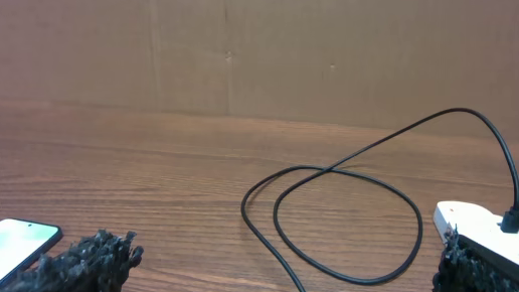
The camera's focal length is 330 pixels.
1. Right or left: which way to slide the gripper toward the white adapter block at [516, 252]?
Right, as far as I can tell.
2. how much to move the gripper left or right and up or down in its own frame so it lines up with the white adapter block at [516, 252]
You'd move 7.8 in to the right and 5.6 in down.
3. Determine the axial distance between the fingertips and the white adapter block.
5.5 in or so.
